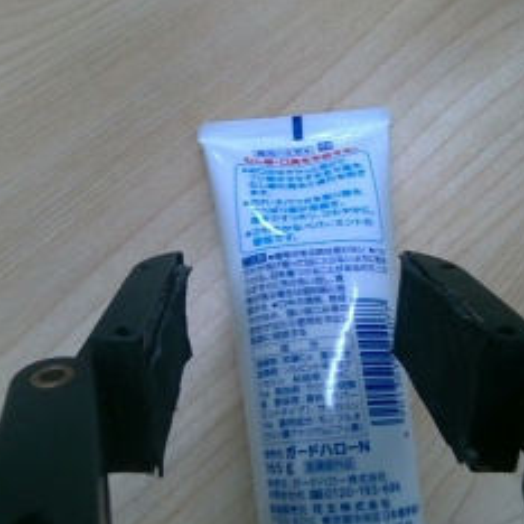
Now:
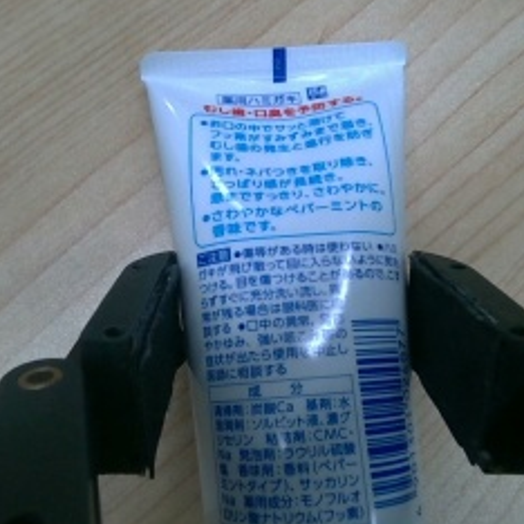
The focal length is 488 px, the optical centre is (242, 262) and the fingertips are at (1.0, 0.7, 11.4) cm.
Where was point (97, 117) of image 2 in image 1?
[167, 169]
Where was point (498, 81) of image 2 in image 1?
[461, 134]
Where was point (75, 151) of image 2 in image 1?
[150, 193]
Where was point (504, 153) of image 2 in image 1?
[469, 185]
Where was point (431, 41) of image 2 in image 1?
[409, 107]
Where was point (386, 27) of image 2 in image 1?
[375, 99]
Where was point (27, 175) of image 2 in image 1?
[117, 212]
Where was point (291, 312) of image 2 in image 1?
[309, 294]
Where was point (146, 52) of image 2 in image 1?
[202, 123]
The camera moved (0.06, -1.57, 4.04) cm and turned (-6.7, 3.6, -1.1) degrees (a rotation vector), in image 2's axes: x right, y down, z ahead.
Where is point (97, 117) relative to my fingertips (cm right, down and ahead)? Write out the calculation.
Match in image 1: (167, 169)
Lens distortion: small
Without the rotation = (167, 169) rotated by (6.7, -3.6, 1.1) degrees = (135, 105)
Disparity in x = 135 - 97 = 38 px
Pixels from centre = 135 - 242 = -107 px
Depth = (focal length * move right - pixels from centre * move ahead) / disparity = (488 * 0.06 - (-107) * 4.04) / 38 = (29.28 - (-432.28)) / 38 = 461.56 / 38 = 12.1 cm
Right of the camera = (x - centre x) * depth / focal length = (97 - 242) * 12.1 / 488 = -3.6 cm
Down from the camera = (y - centre y) * depth / focal length = (117 - 262) * 12.1 / 488 = -3.6 cm
Offset = (right, down, depth) - fingertips = (-3.6, -3.6, 12.1) - (1.0, 0.7, 11.4) = (-4.6, -4.3, 0.7) cm
Would closing now pinch that exact spot? no
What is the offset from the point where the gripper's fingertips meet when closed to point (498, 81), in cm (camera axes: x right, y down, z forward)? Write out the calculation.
Match in image 1: (461, 134)
Lens distortion: small
Without the rotation = (461, 134) rotated by (6.7, -3.6, 1.1) degrees = (435, 79)
Disparity in x = 435 - 498 = -63 px
Pixels from centre = 435 - 242 = 193 px
Depth = (focal length * move right - pixels from centre * move ahead) / disparity = (488 * 0.06 - 193 * 4.04) / (-63) = (29.28 - 779.72) / (-63) = -750.44 / (-63) = 11.9 cm
Right of the camera = (x - centre x) * depth / focal length = (498 - 242) * 11.9 / 488 = 6.2 cm
Down from the camera = (y - centre y) * depth / focal length = (81 - 262) * 11.9 / 488 = -4.4 cm
Offset = (right, down, depth) - fingertips = (6.2, -4.4, 11.9) - (1.0, 0.7, 11.4) = (5.2, -5.1, 0.5) cm
Would closing now pinch that exact spot? no
